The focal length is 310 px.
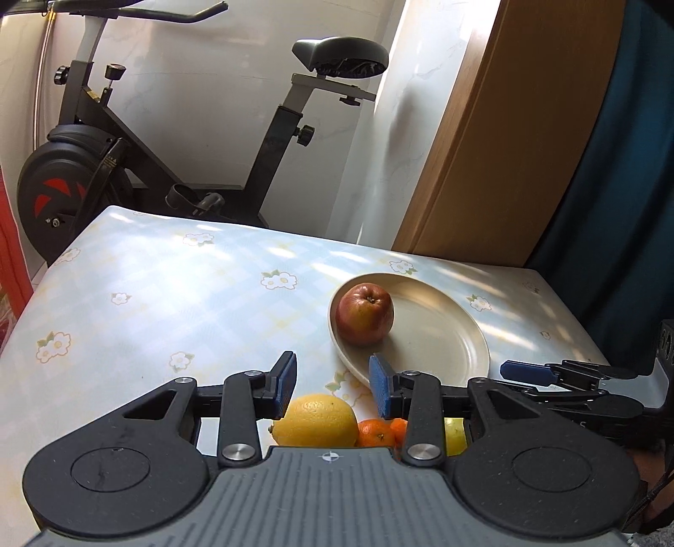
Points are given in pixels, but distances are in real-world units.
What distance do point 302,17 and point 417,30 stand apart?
375 millimetres

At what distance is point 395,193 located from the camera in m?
0.66

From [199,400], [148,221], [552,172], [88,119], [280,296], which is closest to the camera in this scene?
[199,400]

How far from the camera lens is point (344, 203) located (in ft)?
3.38

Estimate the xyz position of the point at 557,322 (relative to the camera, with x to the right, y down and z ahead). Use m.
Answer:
(0.425, 0.072, 0.477)

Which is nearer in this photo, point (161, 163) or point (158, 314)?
point (158, 314)

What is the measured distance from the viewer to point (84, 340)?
0.24m

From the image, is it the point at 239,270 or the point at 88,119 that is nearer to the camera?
the point at 239,270

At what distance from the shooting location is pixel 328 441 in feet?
0.64

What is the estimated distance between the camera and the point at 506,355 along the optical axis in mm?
377

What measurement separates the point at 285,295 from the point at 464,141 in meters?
0.36

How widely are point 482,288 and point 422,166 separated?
24.9 cm

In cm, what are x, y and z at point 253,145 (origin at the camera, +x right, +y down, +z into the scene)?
(-26.0, -46.2, 95.2)

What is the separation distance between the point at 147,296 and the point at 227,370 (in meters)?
0.13

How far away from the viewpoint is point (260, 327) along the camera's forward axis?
0.32 metres

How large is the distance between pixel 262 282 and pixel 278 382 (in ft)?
0.91

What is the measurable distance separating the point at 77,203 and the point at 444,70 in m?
0.95

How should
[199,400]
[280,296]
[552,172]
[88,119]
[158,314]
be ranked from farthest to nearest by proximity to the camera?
[88,119] > [552,172] > [280,296] > [158,314] > [199,400]

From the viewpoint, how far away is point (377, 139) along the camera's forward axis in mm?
776

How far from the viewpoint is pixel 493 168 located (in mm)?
468

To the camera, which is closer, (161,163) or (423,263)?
(423,263)

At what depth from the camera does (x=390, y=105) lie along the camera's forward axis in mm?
701

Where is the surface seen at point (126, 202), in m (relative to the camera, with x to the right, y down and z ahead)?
(-0.552, -0.221, 0.696)
